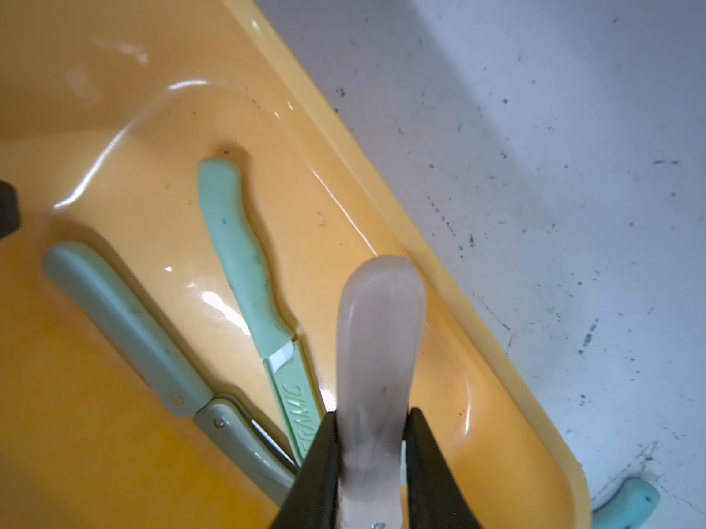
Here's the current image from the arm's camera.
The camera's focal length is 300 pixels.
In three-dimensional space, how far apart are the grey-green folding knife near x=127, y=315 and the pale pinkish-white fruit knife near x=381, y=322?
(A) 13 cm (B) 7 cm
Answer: (A) 13 cm
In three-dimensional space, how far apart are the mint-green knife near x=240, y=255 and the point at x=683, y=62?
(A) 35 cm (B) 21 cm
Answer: (B) 21 cm
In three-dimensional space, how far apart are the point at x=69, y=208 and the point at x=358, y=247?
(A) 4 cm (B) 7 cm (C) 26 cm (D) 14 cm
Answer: (D) 14 cm
